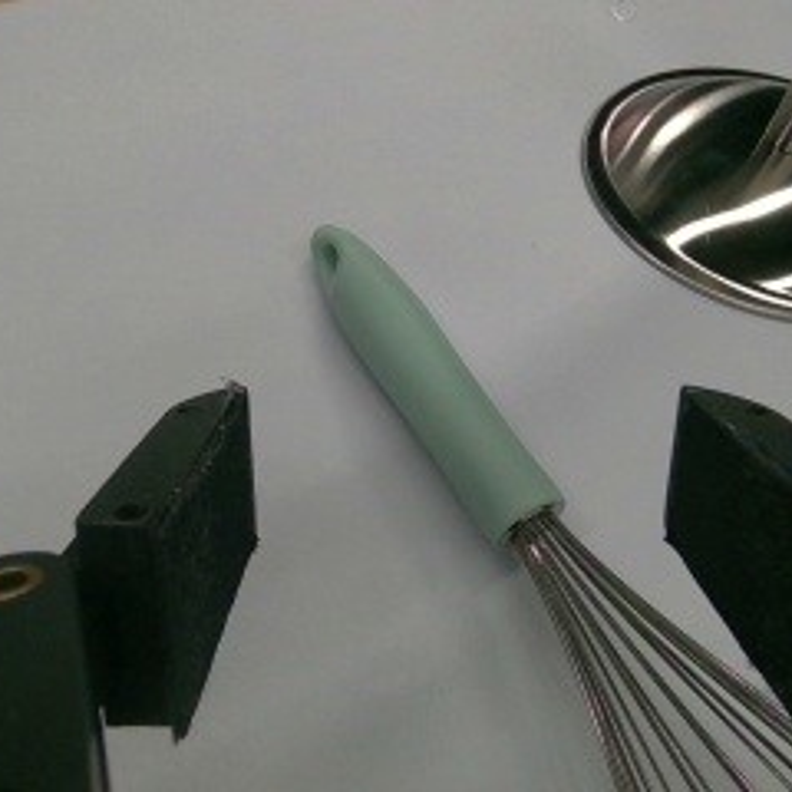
Quick one: is the mint-green handle under 1cm wide?
=> nope
What distance separates the mint-green handle from the camera, in centimetres?
=> 20.0cm
